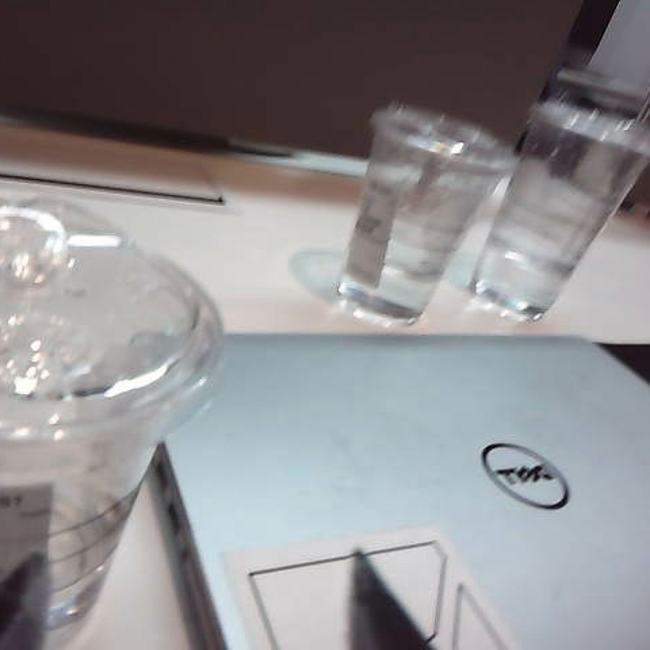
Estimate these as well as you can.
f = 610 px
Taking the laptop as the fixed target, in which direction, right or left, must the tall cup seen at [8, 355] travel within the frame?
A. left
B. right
B. right
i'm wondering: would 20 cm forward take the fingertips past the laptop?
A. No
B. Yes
B. Yes
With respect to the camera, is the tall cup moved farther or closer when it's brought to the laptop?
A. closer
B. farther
B. farther
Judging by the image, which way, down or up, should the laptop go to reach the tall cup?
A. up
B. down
A. up
